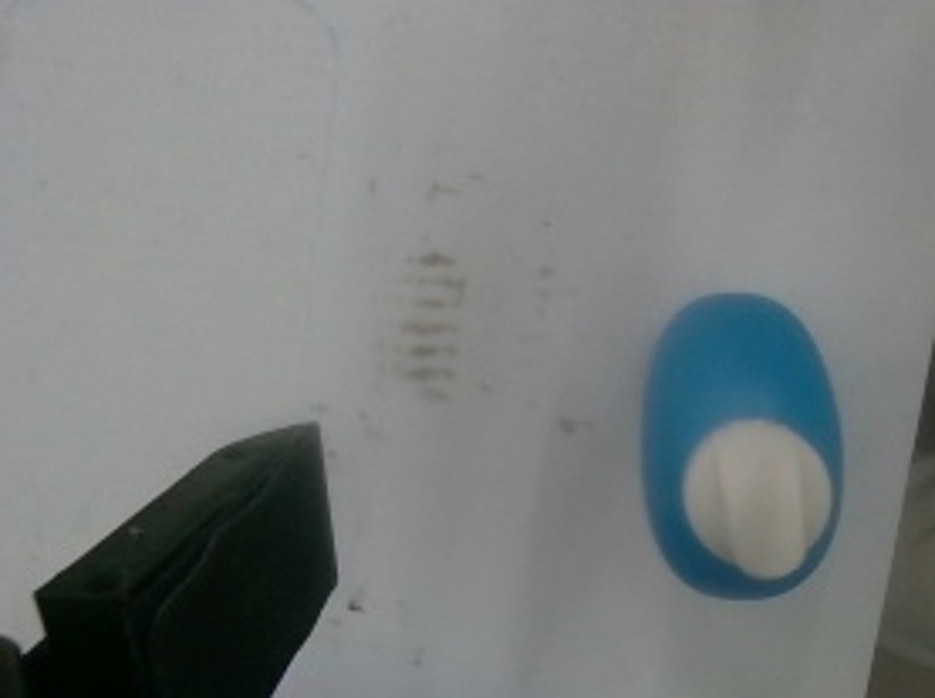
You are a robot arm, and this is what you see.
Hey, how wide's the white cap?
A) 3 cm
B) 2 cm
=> A
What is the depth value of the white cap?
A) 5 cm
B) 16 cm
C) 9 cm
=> B
